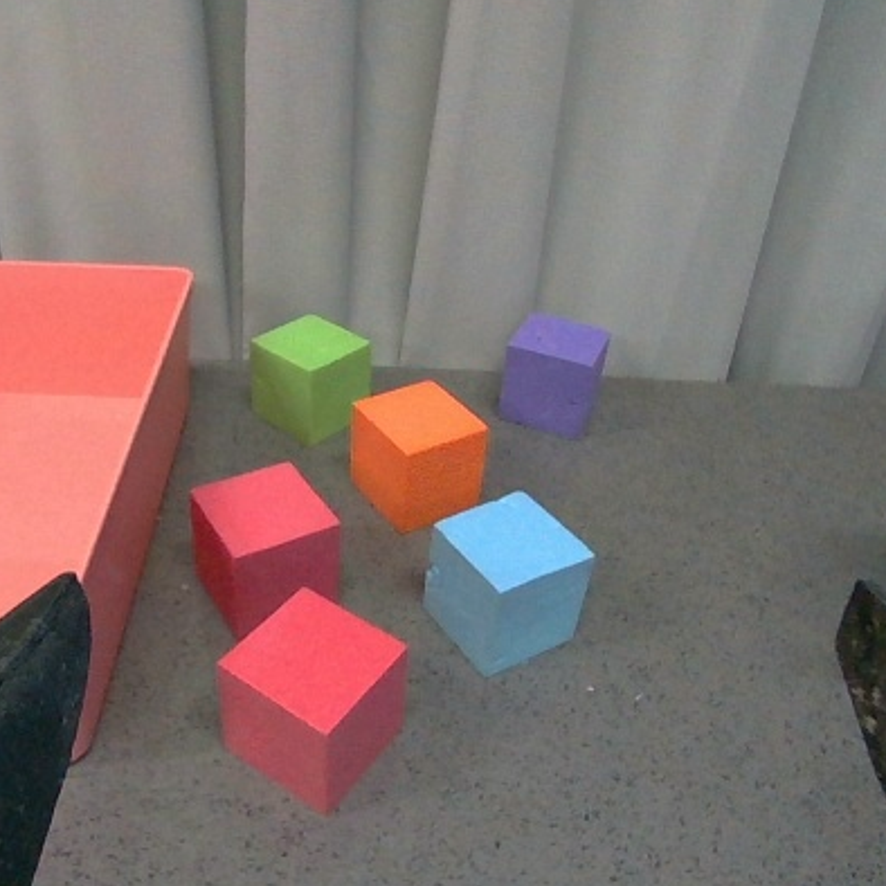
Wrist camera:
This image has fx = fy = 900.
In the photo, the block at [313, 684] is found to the left of the gripper.
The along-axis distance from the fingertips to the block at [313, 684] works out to 0.194 meters.
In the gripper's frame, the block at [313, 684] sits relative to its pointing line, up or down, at 0.205 meters down.
